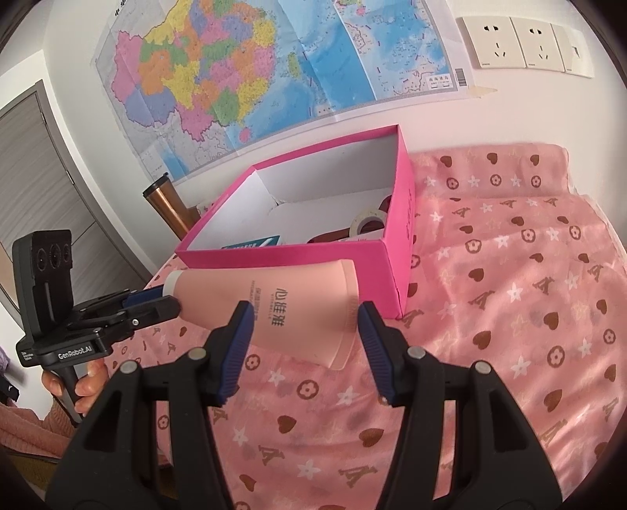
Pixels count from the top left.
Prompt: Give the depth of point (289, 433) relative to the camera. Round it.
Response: Somewhere near 7 inches.

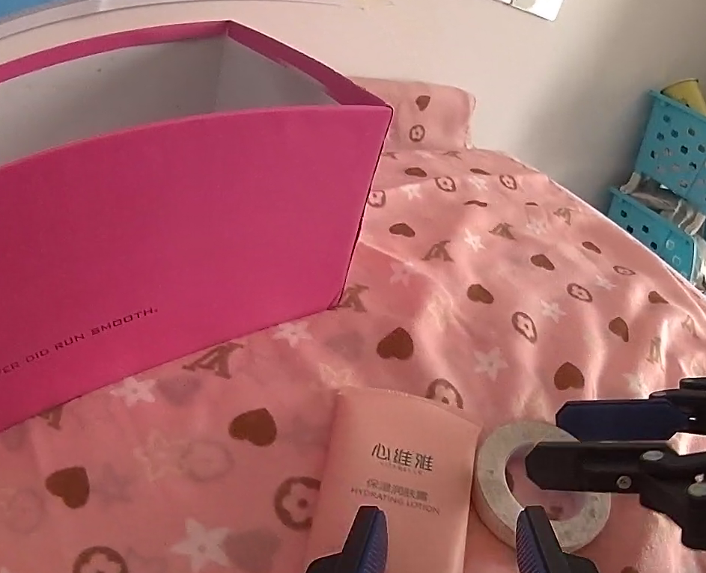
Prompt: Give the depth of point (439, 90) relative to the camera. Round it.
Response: Somewhere near 19 inches.

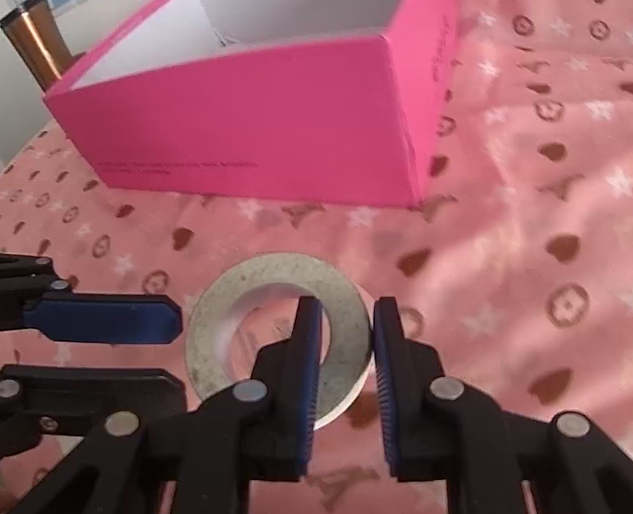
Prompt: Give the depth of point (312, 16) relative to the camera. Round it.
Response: Somewhere near 16 inches.

